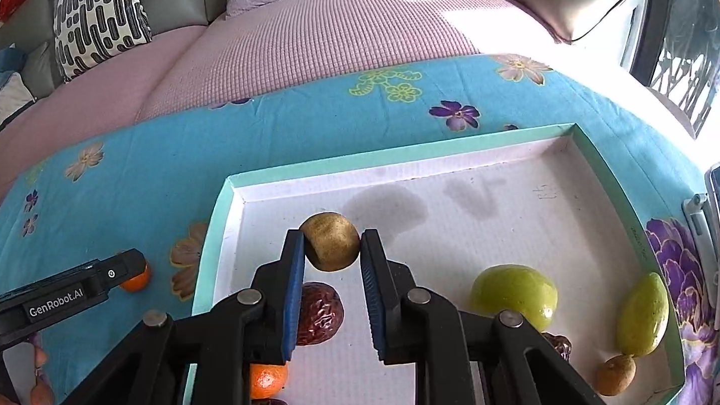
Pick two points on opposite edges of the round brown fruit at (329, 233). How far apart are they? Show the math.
Physical size ≈ 2.4 cm
Endpoints: (324, 212), (339, 270)
Size in the image = sqrt((339 - 324)^2 + (270 - 212)^2) = 60 px
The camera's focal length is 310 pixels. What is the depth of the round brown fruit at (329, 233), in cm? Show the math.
Depth = focal length * physical size / size in the image = 310 * 2.4 / 60 = 12.4 cm
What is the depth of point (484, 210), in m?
0.194
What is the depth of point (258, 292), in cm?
7.9
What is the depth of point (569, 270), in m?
0.145
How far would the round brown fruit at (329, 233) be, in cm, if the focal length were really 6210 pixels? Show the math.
Depth = focal length * physical size / size in the image = 6210 * 2.4 / 60 = 248.4 cm
